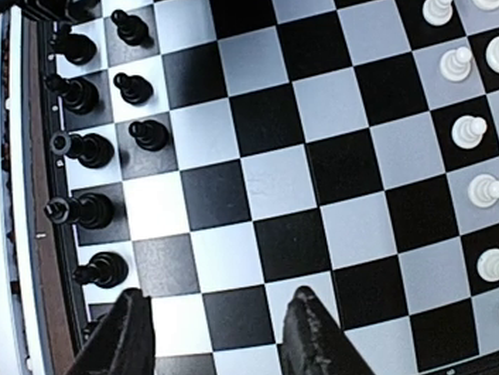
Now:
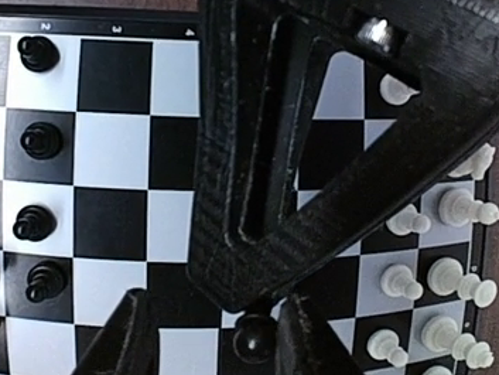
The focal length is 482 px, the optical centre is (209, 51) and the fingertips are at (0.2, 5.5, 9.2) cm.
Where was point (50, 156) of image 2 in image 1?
[140, 39]
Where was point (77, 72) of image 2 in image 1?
out of view
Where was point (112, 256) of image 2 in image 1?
[200, 100]
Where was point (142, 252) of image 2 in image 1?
[223, 91]
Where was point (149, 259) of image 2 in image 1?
[230, 94]
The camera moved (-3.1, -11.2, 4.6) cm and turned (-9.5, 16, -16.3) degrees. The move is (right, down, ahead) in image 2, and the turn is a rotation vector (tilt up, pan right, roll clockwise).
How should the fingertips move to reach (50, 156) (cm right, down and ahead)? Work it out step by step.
Match in image 1: (140, 39)
Lens distortion: large, but it has little effect on this depth
Without the rotation = (140, 39) rotated by (9.5, -16, 16.3) degrees = (10, -88)
Parallax in y = -88 − 156 = -244 px
Pixels from centre = -88 − 51 = -139 px
Depth = (focal length × move down − pixels from centre × move ahead) / parallax = (482 × (-11.2) − (-139) × 4.6) / (-244) = (-5398.4 − (-639.4)) / (-244) = -4759 / (-244) = 19.5 cm
Right of the camera ≈ -6.8 cm
Down from the camera ≈ 4.5 cm
Offset = (right, down, depth) − fingertips = (-6.8, 4.5, 19.5) − (0.2, 5.5, 9.2) = (-7.0, -1.0, 10.3) cm
Between the fingers? no
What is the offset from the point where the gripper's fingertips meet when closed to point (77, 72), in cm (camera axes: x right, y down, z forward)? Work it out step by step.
Match in image 1: out of view, so can't triangulate
Depth ≈ 19.9 cm
Right of the camera ≈ -5.6 cm
Down from the camera ≈ 0.9 cm
Offset = (right, down, depth) − fingertips = (-5.6, 0.9, 19.9) − (0.2, 5.5, 9.2) = (-5.8, -4.6, 10.7) cm
Between the fingers? no
